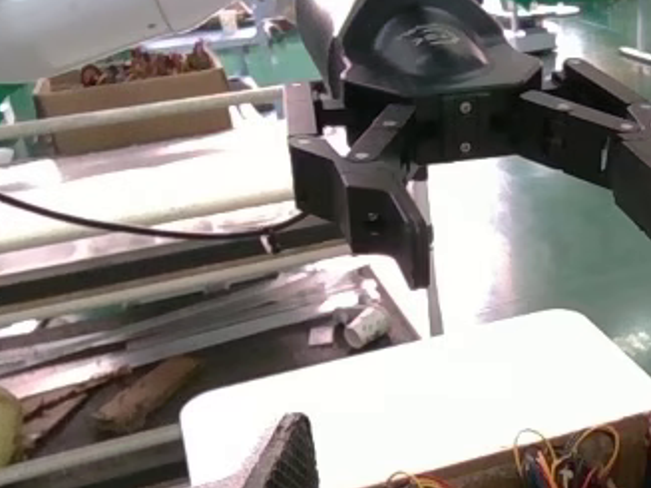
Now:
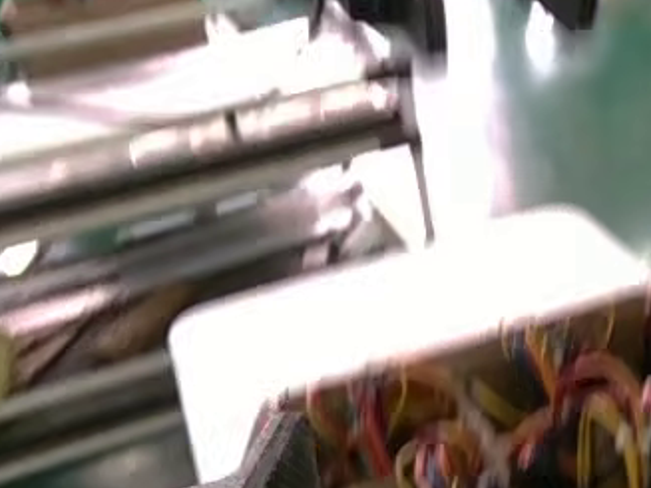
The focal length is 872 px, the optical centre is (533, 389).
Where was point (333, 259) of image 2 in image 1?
[339, 340]
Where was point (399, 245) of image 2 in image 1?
[405, 331]
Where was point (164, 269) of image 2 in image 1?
[171, 342]
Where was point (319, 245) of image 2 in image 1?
[325, 324]
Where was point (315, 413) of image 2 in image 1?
out of view
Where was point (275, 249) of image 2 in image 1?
[282, 326]
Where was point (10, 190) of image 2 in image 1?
[36, 266]
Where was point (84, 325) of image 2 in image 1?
[90, 393]
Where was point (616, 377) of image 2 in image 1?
out of view
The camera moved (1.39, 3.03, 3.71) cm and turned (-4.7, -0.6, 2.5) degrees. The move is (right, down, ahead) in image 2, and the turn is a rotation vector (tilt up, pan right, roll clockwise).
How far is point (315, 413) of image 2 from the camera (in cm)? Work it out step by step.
In image 1: out of view, so can't triangulate
Depth by eye ≈ 48.2 cm
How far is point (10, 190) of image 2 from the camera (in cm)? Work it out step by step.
In image 1: (36, 266)
Lens distortion: small
With the camera's turn undone = (36, 266) rotated by (4.7, 0.6, -2.5) degrees = (35, 215)
Shift in x = 35 - 10 = 25 px
Pixels from centre = 35 - 533 = -498 px
Depth = (focal length · move right - pixels from centre · move ahead) / shift = (872 · 1.39 - (-498) · 3.71) / 25 = (1212.08 - (-1847.58)) / 25 = 3059.66 / 25 = 122.4 cm
